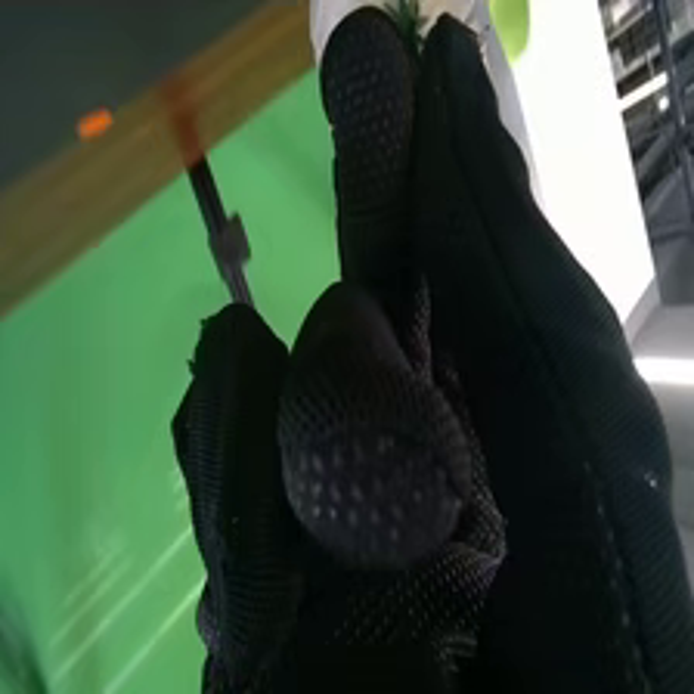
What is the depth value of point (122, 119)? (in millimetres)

It's roughly 227 millimetres from the lens.

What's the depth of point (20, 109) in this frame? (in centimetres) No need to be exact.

It's roughly 17 centimetres from the lens.

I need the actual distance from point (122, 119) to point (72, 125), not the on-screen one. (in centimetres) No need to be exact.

3 centimetres or so.

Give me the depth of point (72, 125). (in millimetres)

It's about 200 millimetres away.

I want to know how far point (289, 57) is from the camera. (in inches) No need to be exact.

The depth is 13 inches.

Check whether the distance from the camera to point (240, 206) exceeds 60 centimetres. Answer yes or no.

Yes

